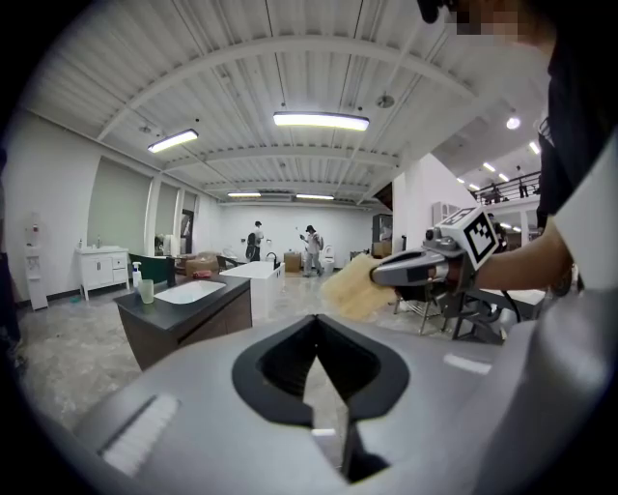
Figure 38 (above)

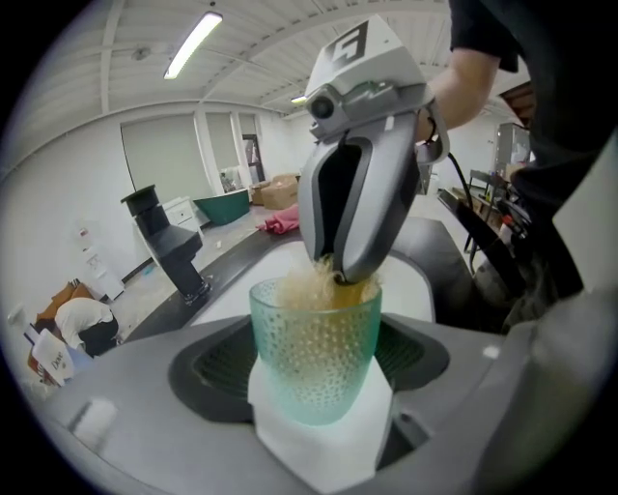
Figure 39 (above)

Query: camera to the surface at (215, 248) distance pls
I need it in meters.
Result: 1.94 m
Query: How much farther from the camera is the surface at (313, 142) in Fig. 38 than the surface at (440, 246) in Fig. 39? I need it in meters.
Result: 2.12 m
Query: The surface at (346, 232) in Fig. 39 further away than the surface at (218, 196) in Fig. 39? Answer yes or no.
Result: no
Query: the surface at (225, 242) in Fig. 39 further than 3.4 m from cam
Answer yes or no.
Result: no
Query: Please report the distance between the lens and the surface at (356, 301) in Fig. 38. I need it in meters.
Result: 0.20 m
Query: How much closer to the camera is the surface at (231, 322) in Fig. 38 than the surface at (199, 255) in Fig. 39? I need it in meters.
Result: 1.02 m
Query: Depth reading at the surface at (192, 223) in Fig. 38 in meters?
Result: 4.30 m
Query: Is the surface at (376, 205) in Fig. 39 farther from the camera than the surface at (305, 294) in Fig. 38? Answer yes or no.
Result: no
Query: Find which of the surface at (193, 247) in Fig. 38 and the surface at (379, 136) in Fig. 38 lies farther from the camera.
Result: the surface at (193, 247) in Fig. 38
